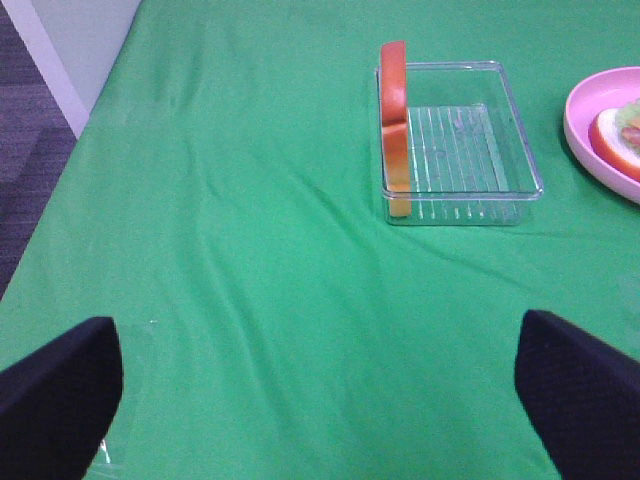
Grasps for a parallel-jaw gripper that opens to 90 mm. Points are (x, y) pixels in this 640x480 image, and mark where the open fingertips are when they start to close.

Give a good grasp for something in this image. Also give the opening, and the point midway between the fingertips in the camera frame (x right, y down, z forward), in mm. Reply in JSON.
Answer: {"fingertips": [[486, 158], [540, 154]], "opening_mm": 52, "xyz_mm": [188, -60, 479]}

